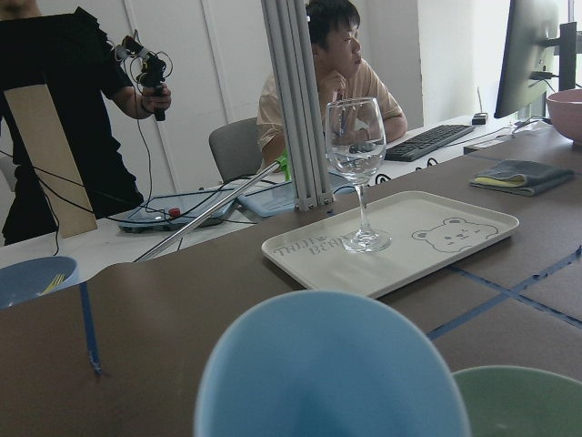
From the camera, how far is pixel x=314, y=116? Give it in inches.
28 in

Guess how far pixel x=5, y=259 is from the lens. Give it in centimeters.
104 cm

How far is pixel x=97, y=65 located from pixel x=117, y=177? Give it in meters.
0.51 m

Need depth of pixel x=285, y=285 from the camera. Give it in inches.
21 in

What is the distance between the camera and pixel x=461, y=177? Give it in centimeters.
80 cm

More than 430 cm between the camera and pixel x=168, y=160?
No

